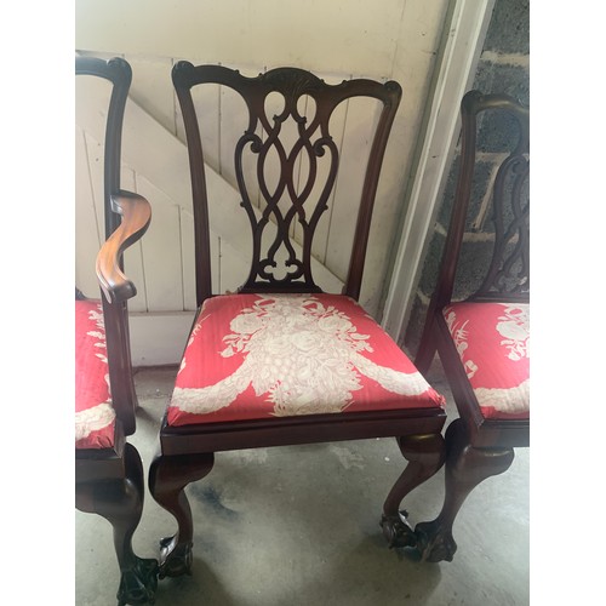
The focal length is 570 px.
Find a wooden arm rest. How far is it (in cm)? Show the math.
Pixel: (120, 244)
Edge pixels: (109, 301), (135, 194)
Apparent size = √((135 − 109)² + (301 − 194)²) = 110 px
Real size ≈ 18.6 cm
Distance = focal length × real size ÷ apparent size = 570 × 18.6 ÷ 110 = 96.4 cm
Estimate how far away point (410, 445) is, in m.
1.112
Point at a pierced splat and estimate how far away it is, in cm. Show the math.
Pixel: (285, 169)
Edge pixels: (283, 69), (285, 290)
Apparent size = √((285 − 283)² + (290 − 69)²) = 221 px
Real size ≈ 49.1 cm
Distance = focal length × real size ÷ apparent size = 570 × 49.1 ÷ 221 = 126.6 cm
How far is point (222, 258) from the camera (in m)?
1.583
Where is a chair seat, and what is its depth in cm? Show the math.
Pixel: (291, 360)
Edge pixels: (182, 360), (415, 367)
Apparent size = √((415 − 182)² + (367 − 360)²) = 233 px
Real size ≈ 44.4 cm
Distance = focal length × real size ÷ apparent size = 570 × 44.4 ÷ 233 = 108.6 cm
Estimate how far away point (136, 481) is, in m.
1.012
